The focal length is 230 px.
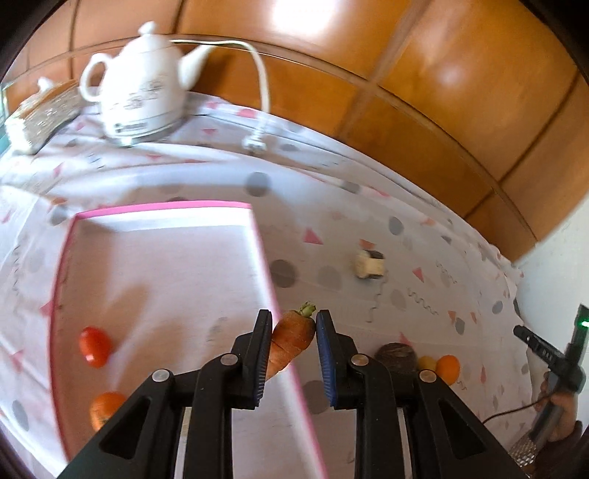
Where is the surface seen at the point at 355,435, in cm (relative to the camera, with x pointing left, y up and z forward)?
(-5.7, -16.4, 15.3)

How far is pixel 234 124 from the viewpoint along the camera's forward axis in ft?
1.137

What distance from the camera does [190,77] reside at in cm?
23.8

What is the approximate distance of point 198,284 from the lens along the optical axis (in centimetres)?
18.4

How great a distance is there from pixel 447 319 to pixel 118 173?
50.3 cm

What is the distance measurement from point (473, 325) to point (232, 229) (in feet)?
1.401

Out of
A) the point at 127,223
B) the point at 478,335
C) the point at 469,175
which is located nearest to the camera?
the point at 127,223

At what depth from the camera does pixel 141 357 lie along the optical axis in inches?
5.28

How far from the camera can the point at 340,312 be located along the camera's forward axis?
224 millimetres

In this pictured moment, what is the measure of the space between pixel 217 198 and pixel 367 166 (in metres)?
0.286

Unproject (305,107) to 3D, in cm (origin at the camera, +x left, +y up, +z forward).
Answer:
(-2.3, 27.0, 34.7)

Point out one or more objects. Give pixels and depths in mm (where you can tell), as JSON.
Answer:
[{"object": "small yellow fruit", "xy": [426, 363], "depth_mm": 206}, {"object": "orange carrot", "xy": [291, 339], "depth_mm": 104}, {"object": "white electric kettle", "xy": [144, 85]}, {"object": "dark round fruit", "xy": [396, 356], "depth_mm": 189}, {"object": "orange fruit", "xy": [105, 407]}, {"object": "pink-edged tray", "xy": [162, 208], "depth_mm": 185}]

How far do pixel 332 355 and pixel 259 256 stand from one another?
0.125 m

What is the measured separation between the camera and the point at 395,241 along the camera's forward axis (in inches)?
12.82

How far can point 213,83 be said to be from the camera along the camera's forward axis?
1.034 feet

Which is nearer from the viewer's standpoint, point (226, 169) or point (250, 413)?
point (250, 413)

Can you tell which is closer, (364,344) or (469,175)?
(364,344)

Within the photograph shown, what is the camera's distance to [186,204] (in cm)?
19.5
